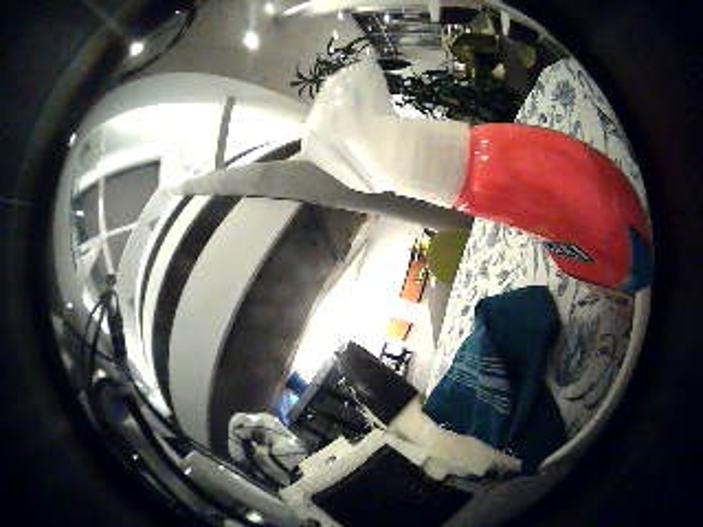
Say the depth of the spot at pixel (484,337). Close to 19.4 centimeters.
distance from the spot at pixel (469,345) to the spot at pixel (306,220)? Close to 230.7 centimeters.
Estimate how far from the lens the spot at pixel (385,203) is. It's about 163.5 centimeters away.
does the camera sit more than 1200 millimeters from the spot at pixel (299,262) yep
